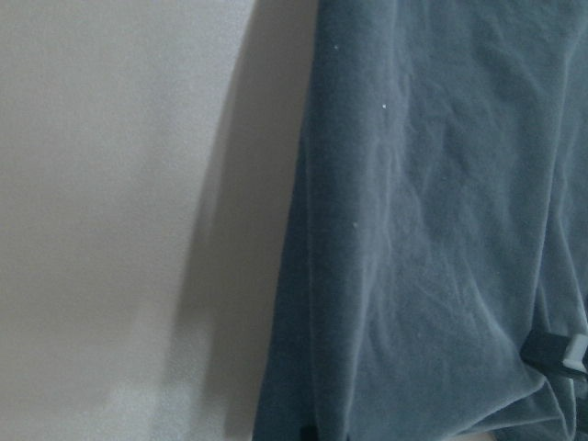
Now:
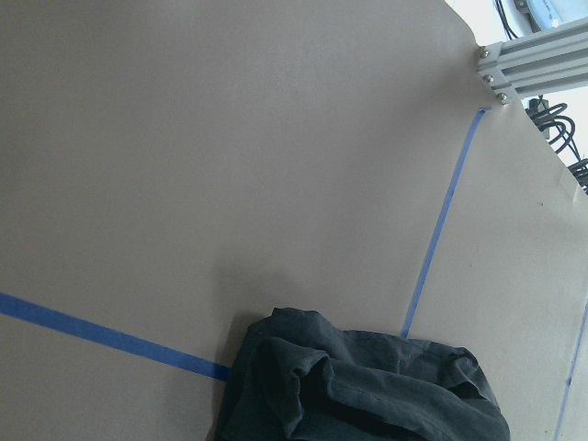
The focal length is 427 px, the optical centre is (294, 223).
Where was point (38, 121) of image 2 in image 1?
out of view
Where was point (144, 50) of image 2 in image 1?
out of view
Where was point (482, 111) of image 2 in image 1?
out of view
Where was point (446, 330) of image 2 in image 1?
out of view
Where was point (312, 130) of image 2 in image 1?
out of view
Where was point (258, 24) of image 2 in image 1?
out of view
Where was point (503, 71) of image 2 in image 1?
out of view
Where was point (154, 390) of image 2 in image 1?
out of view
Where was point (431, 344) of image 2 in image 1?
out of view
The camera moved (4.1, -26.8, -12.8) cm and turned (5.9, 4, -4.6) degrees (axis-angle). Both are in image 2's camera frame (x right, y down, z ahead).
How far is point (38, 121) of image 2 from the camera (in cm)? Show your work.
Same point in image 1: out of view, so can't triangulate
Depth ≈ 23.1 cm
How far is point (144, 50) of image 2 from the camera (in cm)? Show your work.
Same point in image 1: out of view, so can't triangulate
Depth ≈ 26.2 cm
